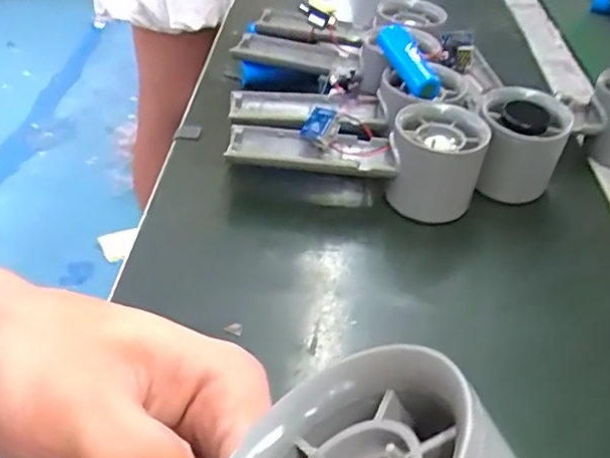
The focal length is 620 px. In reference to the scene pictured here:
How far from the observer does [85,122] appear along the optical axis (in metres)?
1.80

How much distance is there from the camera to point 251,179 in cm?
43.4

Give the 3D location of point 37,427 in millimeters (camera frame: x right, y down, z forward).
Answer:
(-62, 46, 147)

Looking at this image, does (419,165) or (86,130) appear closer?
(419,165)

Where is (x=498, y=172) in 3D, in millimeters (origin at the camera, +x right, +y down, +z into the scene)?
(122, -36, 385)

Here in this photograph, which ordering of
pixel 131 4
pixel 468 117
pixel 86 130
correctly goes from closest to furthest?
pixel 468 117
pixel 131 4
pixel 86 130

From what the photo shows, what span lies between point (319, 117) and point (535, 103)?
0.14 meters

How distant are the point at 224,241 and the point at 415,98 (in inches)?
5.91

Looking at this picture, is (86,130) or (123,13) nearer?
(123,13)

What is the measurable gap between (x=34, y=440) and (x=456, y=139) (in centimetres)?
29.7

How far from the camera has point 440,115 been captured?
1.270 feet

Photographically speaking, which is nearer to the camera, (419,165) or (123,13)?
(419,165)

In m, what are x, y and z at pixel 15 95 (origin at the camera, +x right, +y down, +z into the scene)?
(-0.884, -0.407, 1.924)

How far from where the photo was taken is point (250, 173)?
1.428ft

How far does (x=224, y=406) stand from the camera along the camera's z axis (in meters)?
0.16

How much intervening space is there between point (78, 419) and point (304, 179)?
0.29m

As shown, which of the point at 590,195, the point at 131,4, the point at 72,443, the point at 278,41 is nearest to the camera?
the point at 72,443

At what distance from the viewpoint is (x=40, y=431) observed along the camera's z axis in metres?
0.15

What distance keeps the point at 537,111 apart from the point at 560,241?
8.4 cm

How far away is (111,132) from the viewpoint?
1745mm

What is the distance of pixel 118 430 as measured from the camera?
13.5cm

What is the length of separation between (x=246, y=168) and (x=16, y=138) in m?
1.61

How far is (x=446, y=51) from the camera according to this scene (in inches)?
17.49
